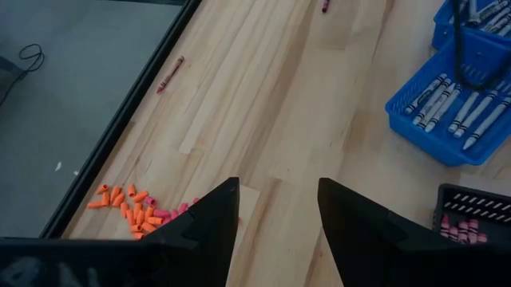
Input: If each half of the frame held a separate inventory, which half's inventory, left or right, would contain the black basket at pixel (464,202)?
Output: right
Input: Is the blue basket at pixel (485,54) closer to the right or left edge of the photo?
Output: right
